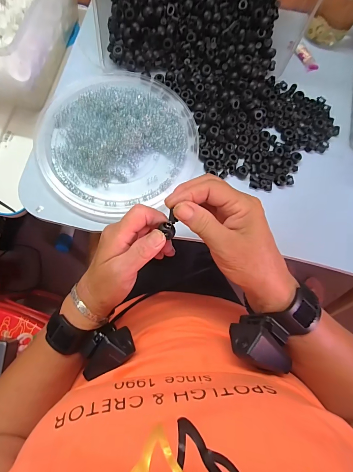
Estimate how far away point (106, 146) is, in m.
0.394
